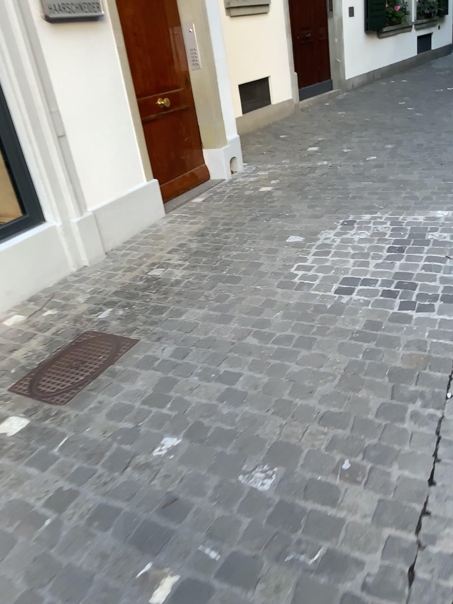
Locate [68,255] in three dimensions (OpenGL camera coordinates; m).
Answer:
(-1.05, 0.31, -3.41)

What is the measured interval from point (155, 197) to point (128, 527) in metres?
2.99

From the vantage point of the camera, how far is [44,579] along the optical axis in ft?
4.68

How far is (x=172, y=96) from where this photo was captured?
177 inches

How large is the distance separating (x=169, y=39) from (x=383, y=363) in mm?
3526

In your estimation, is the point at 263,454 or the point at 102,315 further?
the point at 102,315

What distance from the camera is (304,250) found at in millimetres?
3183

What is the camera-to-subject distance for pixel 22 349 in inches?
102

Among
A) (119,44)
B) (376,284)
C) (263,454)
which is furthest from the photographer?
(119,44)

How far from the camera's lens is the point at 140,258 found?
3.48 metres

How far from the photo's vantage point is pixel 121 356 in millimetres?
2420

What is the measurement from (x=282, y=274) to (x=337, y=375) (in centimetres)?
99

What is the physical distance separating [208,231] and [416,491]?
2574 mm

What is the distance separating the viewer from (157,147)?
173 inches

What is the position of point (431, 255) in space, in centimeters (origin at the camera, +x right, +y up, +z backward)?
(114, 26, -286)

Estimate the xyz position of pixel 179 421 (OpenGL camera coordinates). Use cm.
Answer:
(-18, -45, -194)

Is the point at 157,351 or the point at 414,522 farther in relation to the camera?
the point at 157,351

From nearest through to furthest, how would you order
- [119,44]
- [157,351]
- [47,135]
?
[157,351] < [47,135] < [119,44]

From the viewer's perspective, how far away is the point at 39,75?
305 cm

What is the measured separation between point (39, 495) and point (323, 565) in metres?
0.94

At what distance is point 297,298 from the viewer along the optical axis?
2.65 meters

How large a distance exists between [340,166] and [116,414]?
3541mm

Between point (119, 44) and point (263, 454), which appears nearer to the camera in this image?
point (263, 454)
